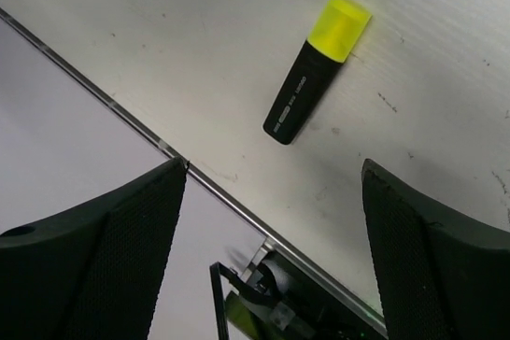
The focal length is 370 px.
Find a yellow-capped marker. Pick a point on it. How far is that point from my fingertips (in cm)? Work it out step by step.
Where the fingertips would meet: at (272, 165), depth ≈ 14.9 cm
Yellow-capped marker: at (342, 21), depth ≈ 20.7 cm
Forward = object depth − fingertip depth = 20.7 − 14.9 = 5.8 cm
Right of the fingertips ≈ 3.7 cm
Down from the fingertips ≈ -7.5 cm
Total distance = √(forward² + right² + down²) = √(5.8² + 3.7² + (-7.5)²) = 10.2 cm
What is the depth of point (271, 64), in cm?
25.3
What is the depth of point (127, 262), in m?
0.096
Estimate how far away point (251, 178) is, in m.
0.293
